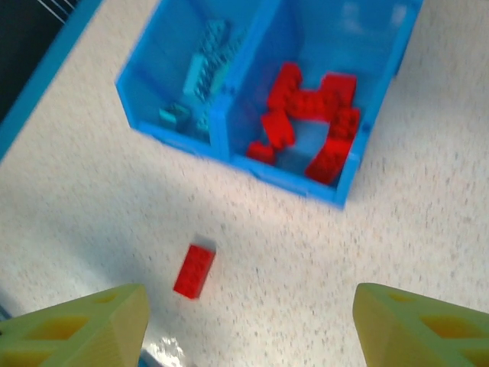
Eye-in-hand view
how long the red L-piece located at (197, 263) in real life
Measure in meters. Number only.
0.063

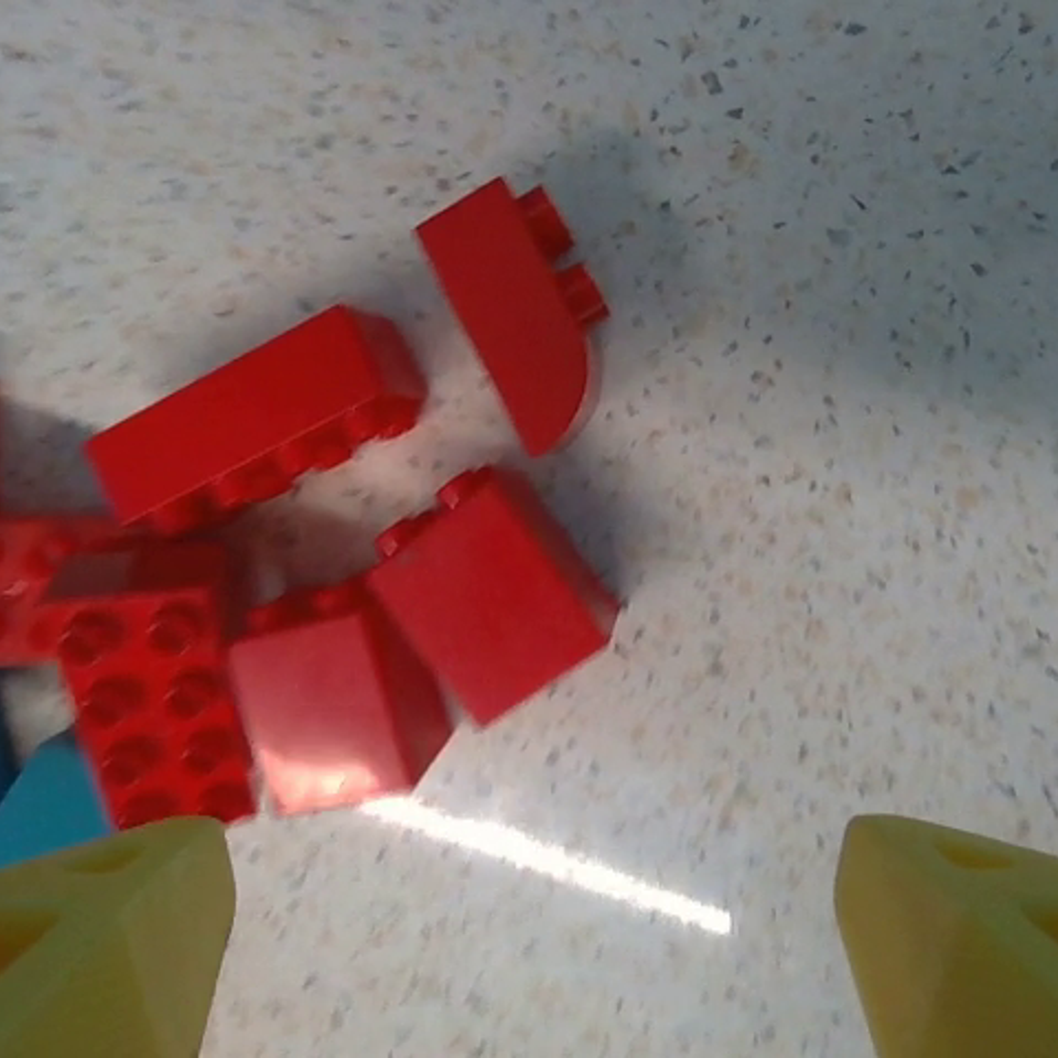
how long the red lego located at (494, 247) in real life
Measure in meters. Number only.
0.045

